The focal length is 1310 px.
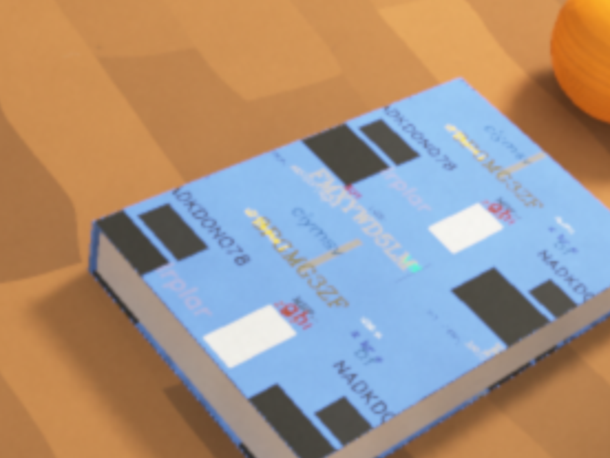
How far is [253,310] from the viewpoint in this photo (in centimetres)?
45.9

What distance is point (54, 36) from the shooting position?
58.3 cm

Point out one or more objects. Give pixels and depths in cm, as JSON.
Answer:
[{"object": "book", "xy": [365, 282], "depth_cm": 47.6}]

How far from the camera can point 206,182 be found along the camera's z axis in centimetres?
49.9

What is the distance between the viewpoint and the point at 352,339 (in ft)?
1.50

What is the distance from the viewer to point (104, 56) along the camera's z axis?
22.84 inches

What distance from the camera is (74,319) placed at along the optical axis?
480 millimetres

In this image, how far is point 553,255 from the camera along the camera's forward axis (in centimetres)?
50.1

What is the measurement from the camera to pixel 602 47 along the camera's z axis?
1.852ft
